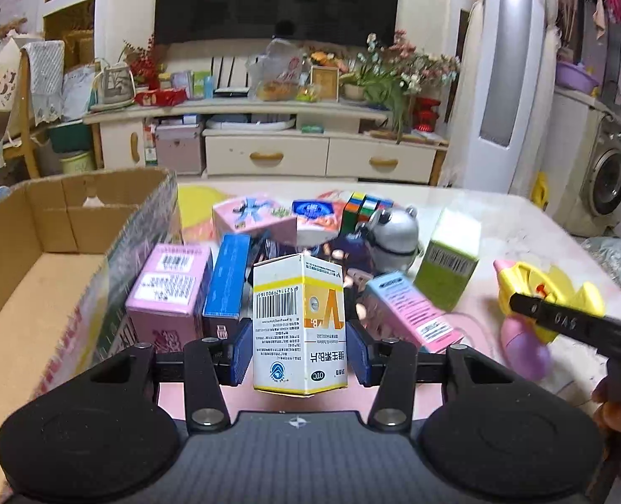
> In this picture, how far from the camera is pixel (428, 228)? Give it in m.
0.383 m
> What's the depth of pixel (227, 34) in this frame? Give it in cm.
106.3 cm
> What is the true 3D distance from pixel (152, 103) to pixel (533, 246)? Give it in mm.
1295 mm
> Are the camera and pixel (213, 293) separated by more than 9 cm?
yep
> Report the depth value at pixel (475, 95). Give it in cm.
104.7 cm
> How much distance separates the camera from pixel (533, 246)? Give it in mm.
375 mm
